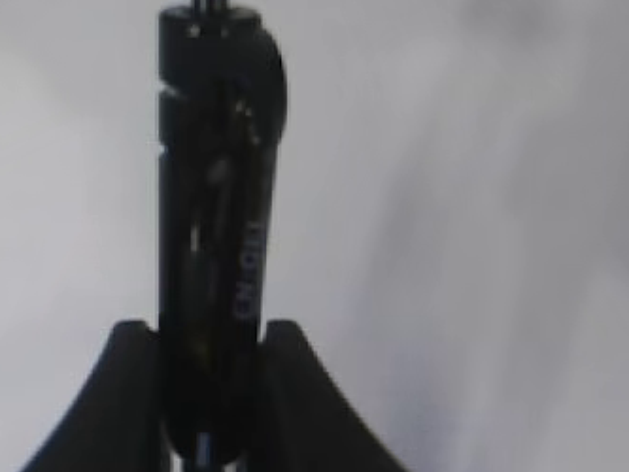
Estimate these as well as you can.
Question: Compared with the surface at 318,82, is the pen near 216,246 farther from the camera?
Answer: no

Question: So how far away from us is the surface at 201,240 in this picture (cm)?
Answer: Approximately 10.0 cm.

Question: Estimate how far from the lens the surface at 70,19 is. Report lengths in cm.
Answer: I'd say 22.1 cm.

